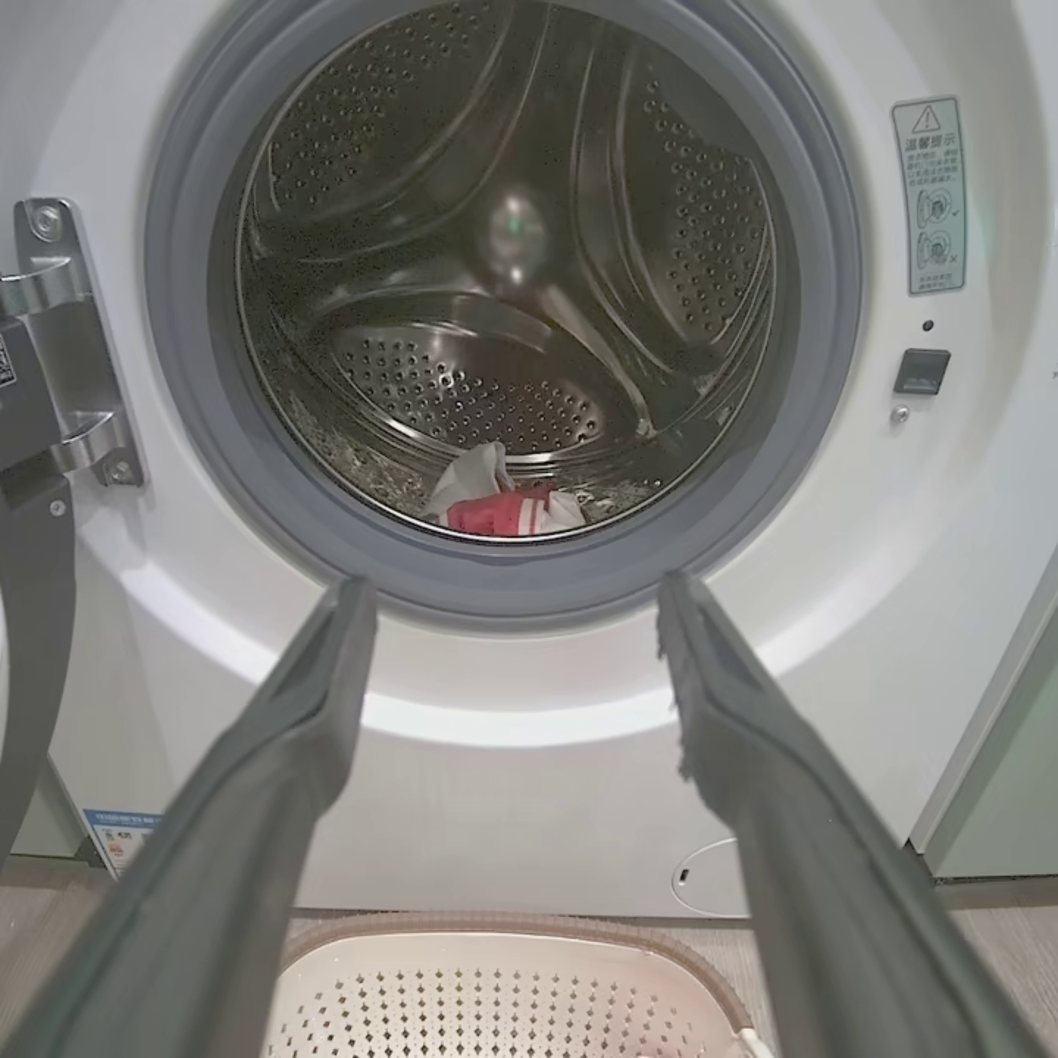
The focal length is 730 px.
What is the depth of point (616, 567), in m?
0.427
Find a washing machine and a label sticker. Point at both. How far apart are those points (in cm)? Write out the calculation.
Washing machine: pixel (165, 262), depth ~ 32.8 cm
Label sticker: pixel (929, 137), depth ~ 29.9 cm
Gap across the image ~ 33.7 cm
Depth gap = 32.8 - 29.9 = 2.9 cm
Straight-line distance = sqrt(gap across the image**2 + depth gap**2) = sqrt(33.7**2 + 2.9**2) = 33.8 cm
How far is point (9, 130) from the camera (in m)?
0.294
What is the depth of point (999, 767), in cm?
49.1
